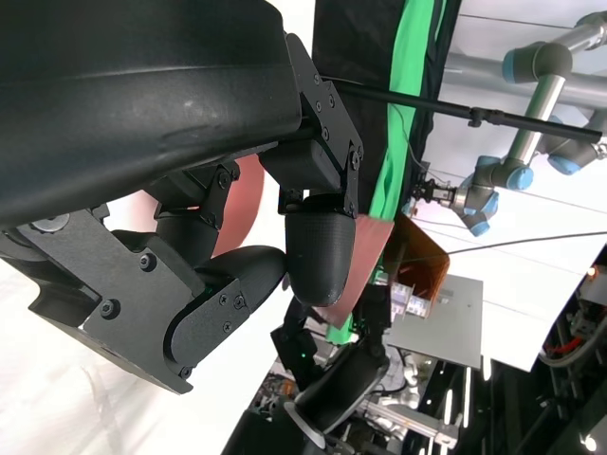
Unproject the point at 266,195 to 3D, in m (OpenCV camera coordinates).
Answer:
(-0.063, -0.047, 0.559)

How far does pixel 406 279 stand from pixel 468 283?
2.343 feet

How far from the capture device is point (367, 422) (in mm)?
3087

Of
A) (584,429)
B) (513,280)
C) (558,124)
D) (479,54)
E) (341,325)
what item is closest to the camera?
(341,325)

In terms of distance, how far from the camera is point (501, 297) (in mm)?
2250

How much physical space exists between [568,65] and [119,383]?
56.38 inches

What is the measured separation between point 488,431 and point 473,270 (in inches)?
151.06

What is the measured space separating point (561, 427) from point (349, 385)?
5087mm

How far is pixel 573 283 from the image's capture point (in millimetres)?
2040

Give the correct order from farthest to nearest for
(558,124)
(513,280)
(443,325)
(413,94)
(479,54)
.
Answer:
(513,280) > (479,54) > (443,325) > (413,94) > (558,124)

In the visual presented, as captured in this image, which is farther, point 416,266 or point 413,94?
point 416,266

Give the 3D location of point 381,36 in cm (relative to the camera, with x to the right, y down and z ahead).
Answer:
(15.3, -40.1, 78.2)

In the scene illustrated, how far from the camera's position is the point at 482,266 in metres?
2.200

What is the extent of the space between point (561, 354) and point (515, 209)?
3709 millimetres

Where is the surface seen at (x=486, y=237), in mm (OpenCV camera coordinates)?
(1000, 56, 2108)

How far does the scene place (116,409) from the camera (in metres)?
0.346

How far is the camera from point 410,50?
789 mm

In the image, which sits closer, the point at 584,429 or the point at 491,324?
the point at 491,324

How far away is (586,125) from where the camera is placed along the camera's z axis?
151.6 centimetres

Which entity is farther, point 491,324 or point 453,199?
point 491,324

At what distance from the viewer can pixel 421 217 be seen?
2.113m

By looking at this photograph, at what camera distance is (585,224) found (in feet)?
6.163

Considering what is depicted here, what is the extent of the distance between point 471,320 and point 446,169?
86.0cm
